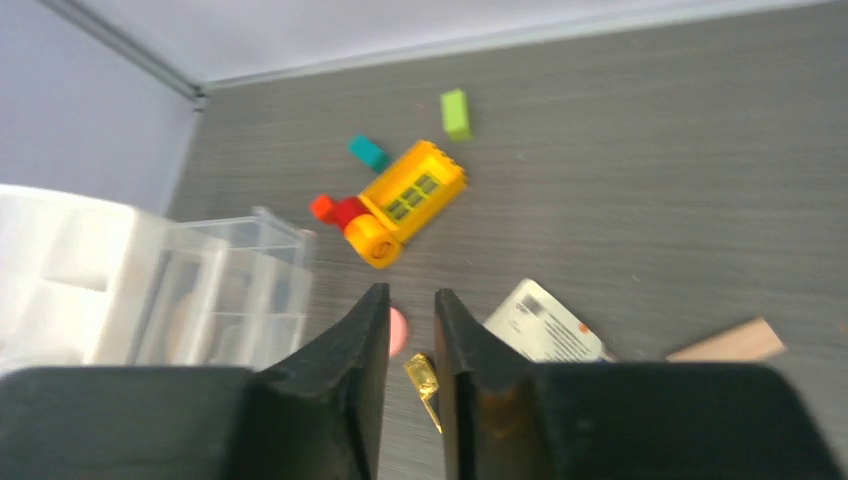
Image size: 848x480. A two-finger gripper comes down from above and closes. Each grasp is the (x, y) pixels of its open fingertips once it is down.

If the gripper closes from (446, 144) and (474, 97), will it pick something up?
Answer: Yes

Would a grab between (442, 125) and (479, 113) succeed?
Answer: Yes

